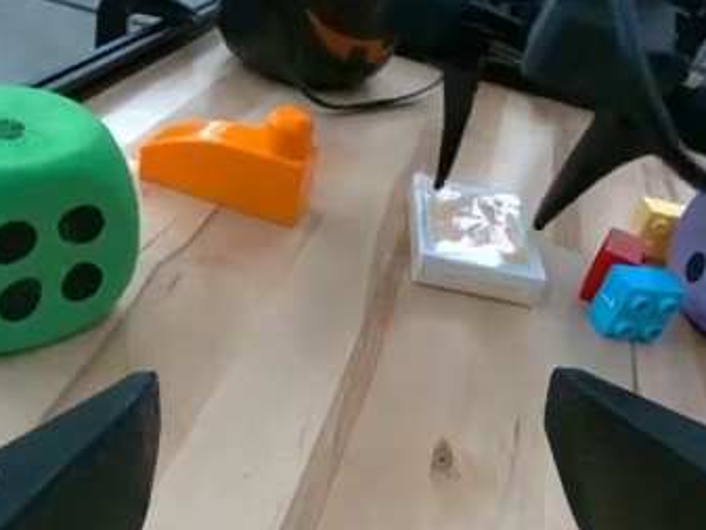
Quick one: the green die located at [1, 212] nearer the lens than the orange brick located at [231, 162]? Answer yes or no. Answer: Yes.
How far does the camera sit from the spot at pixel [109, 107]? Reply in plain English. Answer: Roughly 43.7 centimetres.
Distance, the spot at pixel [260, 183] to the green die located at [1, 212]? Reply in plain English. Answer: Somewhere around 16.0 centimetres.
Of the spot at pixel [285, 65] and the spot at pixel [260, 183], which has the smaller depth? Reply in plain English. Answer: the spot at pixel [260, 183]
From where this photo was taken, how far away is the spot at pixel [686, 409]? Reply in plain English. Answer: 31.8 centimetres or so.
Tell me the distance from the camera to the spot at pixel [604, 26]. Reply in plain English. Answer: Depth: 26.2 centimetres.
